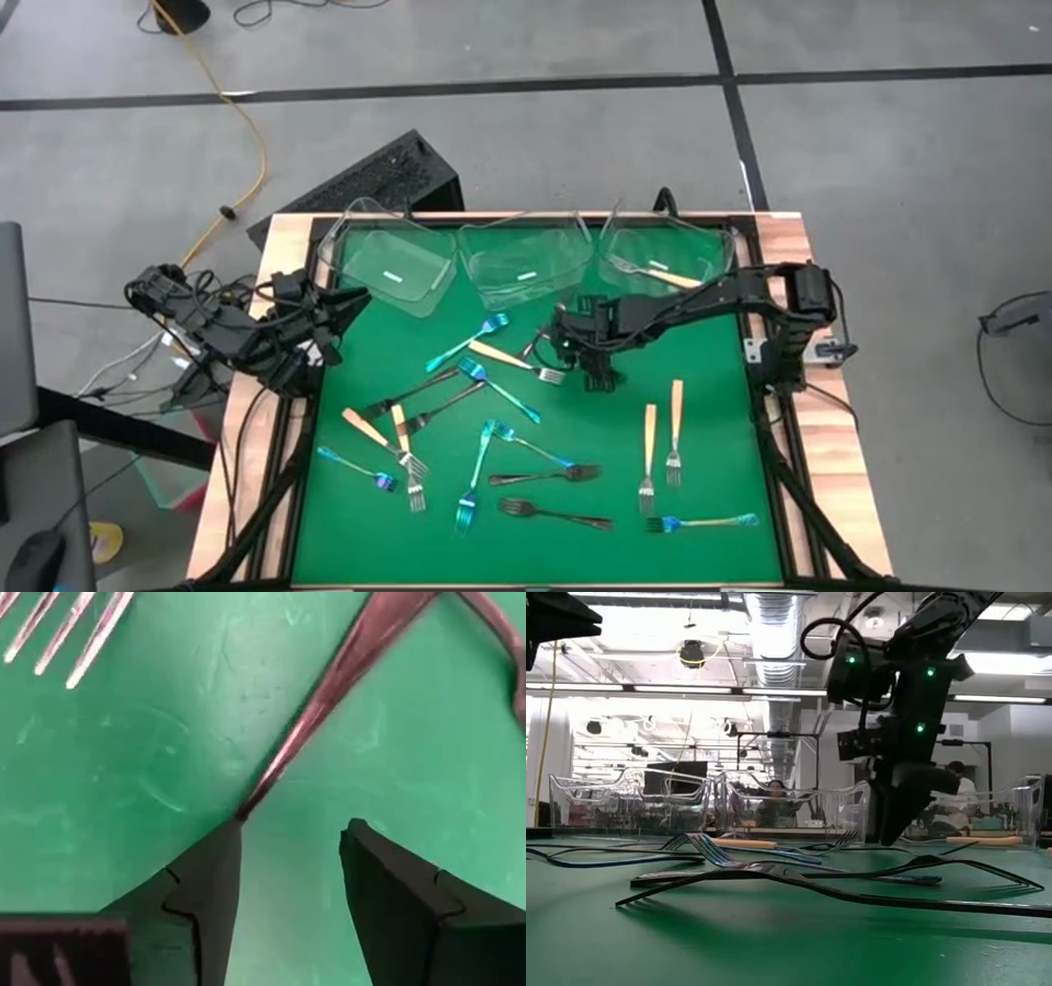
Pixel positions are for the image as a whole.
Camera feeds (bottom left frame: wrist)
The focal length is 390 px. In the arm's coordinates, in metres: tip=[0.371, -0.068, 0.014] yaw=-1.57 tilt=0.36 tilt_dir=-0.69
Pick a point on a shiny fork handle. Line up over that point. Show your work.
Shiny fork handle: pixel (347, 665)
Going straight down, the gripper lands at: (274, 823)
Gap right in the image ≈ 0.021 m
Gap up in the image ≈ 0.049 m
Image right, in the arm's axes = (cos(yaw), sin(yaw)) = (cos(-1.57), sin(-1.57)) = (0.001, -1.000)
Image up, in the arm's axes = (-sin(yaw), cos(yaw)) = (1.000, 0.001)
Move = gap right × image right + gap up × image up = 0.021 × (0.001, -1.000) + 0.049 × (1.000, 0.001) = (0.049, -0.021) m
New position = tip + move = (0.371, -0.068) + (0.049, -0.021) = (0.420, -0.089) m
Length of the move = √(0.049² + (-0.021)²) = 0.053 m
Lined up already (within 0.02 m)? 0.053 ≥ 0.02, so no
